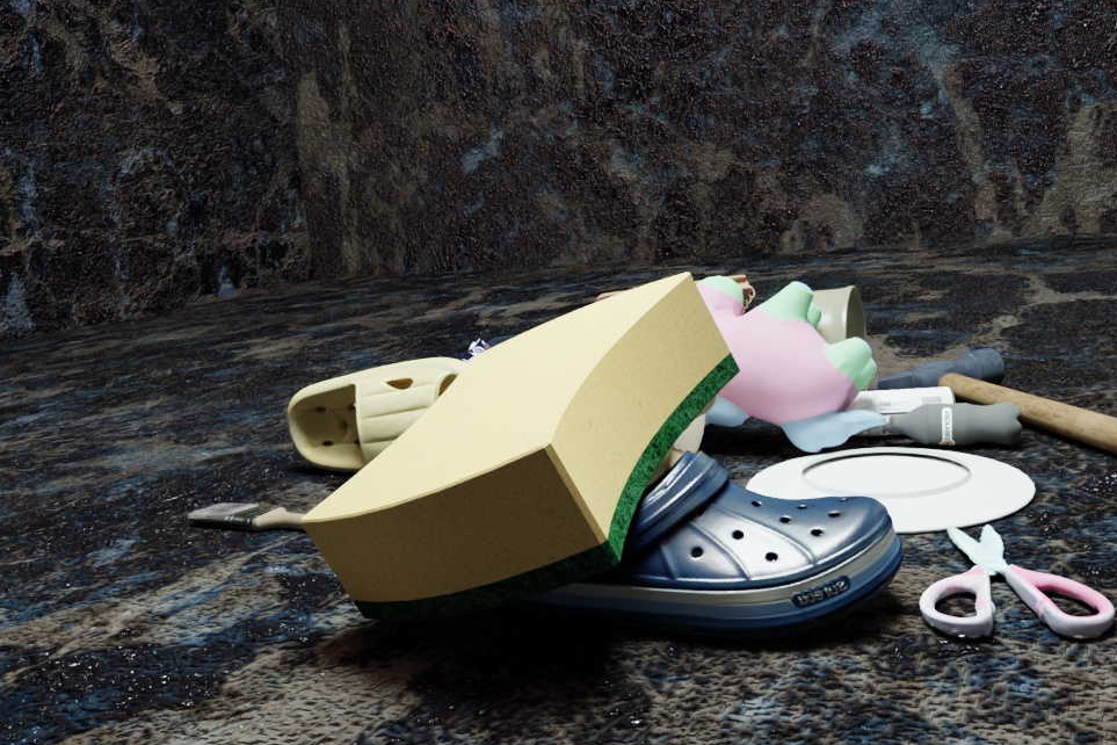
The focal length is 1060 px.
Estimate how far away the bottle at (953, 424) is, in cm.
90.7
